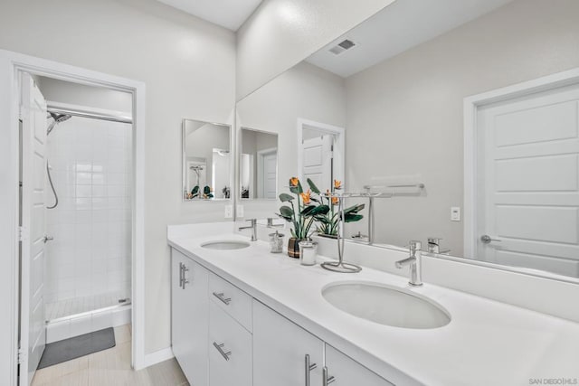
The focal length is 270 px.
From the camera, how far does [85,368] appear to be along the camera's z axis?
1.84 meters

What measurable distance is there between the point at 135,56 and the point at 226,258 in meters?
1.53

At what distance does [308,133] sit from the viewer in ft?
5.10

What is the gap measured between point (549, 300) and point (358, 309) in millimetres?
551

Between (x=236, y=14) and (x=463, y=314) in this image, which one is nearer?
(x=463, y=314)

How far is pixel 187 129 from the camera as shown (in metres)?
2.05

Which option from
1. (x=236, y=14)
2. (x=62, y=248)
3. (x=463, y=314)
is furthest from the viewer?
(x=62, y=248)

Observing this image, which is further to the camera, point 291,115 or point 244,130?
point 244,130

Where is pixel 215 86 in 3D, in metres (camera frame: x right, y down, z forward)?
(-0.60, -0.87, 2.21)

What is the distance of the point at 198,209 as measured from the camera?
214 cm

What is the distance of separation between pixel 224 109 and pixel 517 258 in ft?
6.90

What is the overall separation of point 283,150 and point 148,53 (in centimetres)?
118

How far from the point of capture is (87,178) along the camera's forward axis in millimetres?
2848

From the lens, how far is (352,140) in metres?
1.32

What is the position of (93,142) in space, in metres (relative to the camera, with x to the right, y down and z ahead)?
(-2.08, -0.54, 2.87)

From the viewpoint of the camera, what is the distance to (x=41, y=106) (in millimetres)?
1895

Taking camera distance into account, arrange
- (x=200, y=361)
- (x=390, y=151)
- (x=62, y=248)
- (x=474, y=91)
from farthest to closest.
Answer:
(x=62, y=248) → (x=200, y=361) → (x=390, y=151) → (x=474, y=91)

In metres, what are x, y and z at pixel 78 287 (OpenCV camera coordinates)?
(-2.18, 0.97, 2.79)

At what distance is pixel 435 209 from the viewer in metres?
1.01

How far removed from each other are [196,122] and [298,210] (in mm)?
1158

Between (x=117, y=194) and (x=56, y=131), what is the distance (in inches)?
32.0

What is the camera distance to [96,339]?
2199 millimetres

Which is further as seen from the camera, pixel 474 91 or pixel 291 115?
pixel 291 115
